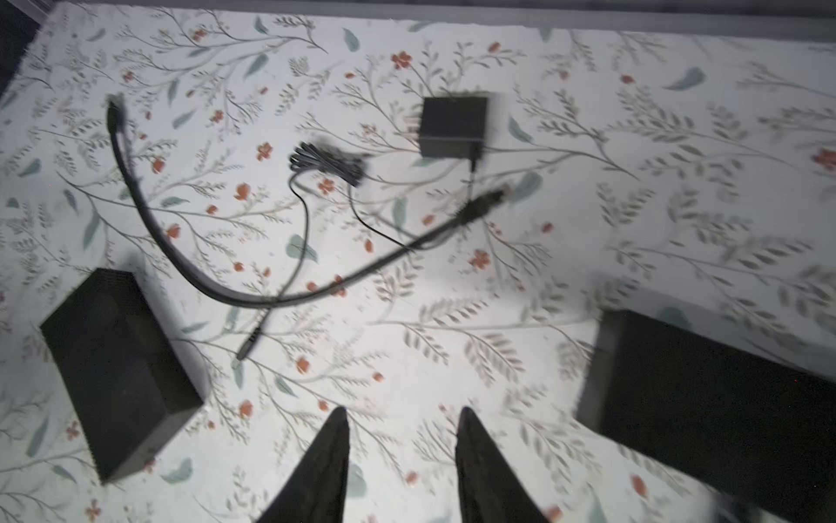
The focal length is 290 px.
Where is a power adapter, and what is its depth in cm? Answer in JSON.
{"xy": [451, 125], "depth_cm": 21.4}
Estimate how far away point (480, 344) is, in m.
0.200
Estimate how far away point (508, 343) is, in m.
0.197
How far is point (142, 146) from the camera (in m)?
0.302
